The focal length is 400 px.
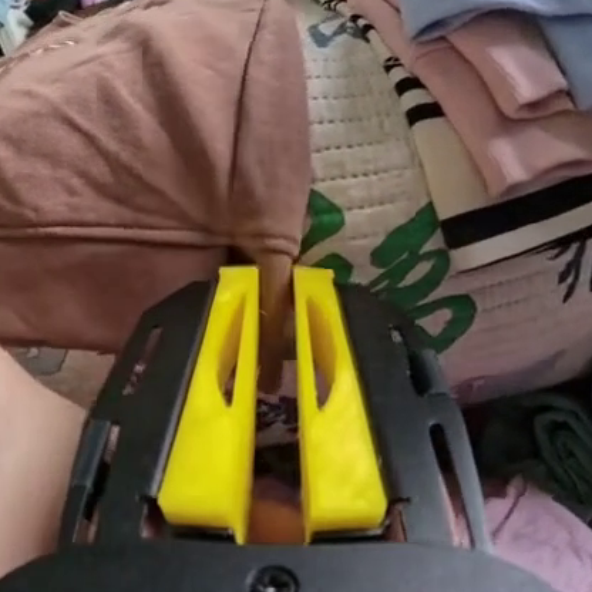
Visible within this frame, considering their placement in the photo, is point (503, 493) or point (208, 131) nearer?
point (208, 131)

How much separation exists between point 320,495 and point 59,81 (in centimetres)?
22.6

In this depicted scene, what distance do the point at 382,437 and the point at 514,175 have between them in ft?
0.44

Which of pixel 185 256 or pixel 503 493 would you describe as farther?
pixel 503 493

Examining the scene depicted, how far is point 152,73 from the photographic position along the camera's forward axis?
0.562 ft

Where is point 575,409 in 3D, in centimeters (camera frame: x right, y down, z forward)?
(25.2, 10.4, 30.6)

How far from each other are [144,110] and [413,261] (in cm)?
14.5

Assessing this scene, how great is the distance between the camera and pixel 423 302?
0.20 meters

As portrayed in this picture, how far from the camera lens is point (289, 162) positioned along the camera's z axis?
170 millimetres

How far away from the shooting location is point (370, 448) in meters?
0.07

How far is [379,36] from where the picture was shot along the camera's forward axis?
0.19m

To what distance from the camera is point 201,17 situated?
20.3 cm

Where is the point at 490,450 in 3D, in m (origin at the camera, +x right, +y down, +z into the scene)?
(0.200, 0.159, 0.371)

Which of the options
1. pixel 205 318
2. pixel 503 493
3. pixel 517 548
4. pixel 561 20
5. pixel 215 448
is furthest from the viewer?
pixel 503 493

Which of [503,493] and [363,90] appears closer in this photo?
[363,90]

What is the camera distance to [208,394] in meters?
0.08

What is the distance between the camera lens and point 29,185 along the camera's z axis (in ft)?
0.54

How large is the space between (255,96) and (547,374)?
0.31 m

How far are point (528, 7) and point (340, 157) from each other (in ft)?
0.37

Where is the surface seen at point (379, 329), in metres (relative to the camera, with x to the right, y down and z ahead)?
(0.020, 0.008, 0.094)

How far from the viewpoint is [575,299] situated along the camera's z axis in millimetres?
205

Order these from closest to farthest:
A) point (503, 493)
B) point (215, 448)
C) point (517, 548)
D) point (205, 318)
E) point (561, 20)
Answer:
point (215, 448) < point (205, 318) < point (561, 20) < point (517, 548) < point (503, 493)

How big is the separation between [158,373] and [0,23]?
2.29 metres
